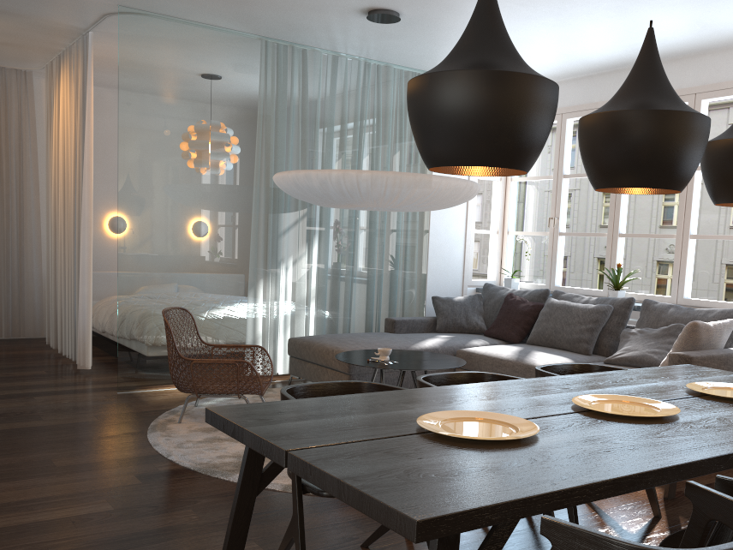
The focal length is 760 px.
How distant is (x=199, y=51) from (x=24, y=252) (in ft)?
11.3

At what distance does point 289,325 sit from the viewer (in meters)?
6.45

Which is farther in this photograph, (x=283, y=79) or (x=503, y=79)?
(x=283, y=79)

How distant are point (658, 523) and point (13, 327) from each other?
273 inches

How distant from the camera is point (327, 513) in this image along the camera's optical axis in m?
3.30

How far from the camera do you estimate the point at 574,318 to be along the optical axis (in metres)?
5.86

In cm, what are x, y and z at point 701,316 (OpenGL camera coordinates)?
(232, -29, -514)

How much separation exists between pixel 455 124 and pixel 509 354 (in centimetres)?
388

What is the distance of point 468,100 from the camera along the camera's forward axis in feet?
6.28

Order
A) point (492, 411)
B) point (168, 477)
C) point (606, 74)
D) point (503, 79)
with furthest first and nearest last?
point (606, 74) → point (168, 477) → point (492, 411) → point (503, 79)

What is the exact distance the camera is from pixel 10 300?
7979 millimetres

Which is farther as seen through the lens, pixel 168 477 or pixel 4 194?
pixel 4 194

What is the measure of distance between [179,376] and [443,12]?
9.89 feet

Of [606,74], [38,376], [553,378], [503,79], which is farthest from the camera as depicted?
[606,74]

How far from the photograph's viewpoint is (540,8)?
5.11 meters

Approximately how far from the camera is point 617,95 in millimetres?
2446

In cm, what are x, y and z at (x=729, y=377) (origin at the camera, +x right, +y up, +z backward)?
(163, -46, -331)

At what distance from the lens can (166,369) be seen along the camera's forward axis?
589 cm

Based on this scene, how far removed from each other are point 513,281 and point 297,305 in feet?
7.09

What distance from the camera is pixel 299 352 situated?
6.05m

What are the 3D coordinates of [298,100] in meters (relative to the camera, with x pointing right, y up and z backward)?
(-0.56, 1.42, -6.39)

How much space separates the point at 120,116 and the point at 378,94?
2.27 metres

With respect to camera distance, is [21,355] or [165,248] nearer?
[165,248]
